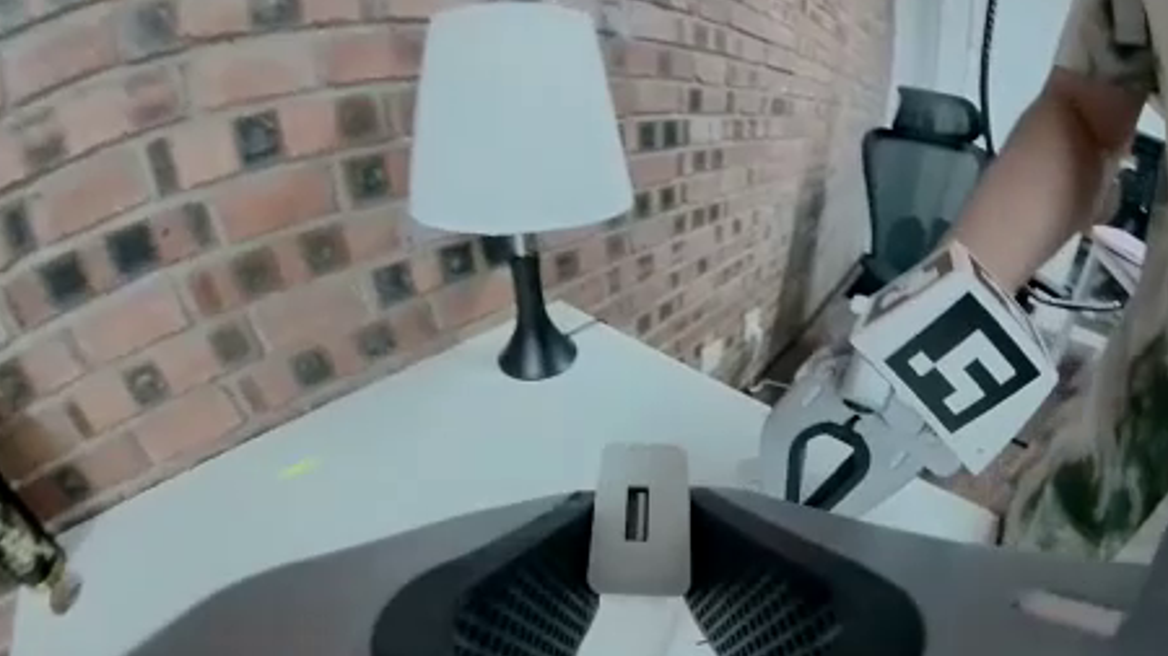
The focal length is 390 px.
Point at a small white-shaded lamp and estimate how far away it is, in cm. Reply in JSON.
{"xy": [517, 154], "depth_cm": 27.1}
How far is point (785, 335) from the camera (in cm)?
159.5
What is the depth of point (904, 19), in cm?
174.9
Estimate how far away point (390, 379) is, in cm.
41.4
